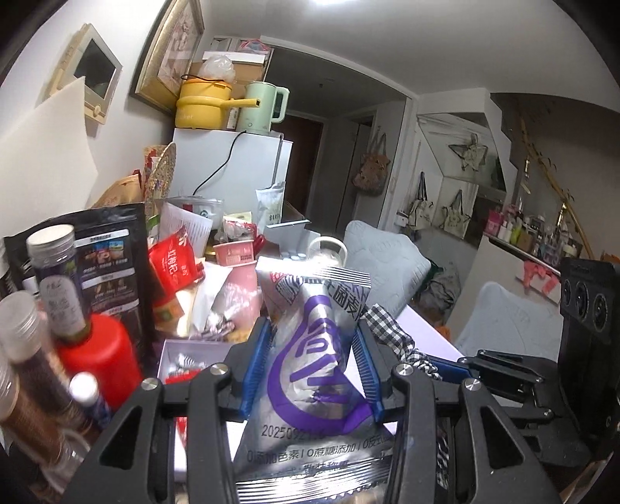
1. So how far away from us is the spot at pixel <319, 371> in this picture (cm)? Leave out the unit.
7.0
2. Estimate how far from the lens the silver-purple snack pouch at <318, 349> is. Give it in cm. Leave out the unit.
7.6
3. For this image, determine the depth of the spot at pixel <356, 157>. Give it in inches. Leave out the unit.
115.0
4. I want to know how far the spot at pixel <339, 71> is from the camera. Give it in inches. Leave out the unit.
59.4
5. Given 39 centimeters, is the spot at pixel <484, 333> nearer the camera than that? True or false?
false
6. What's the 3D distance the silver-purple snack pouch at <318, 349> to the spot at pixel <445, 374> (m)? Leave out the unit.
0.106
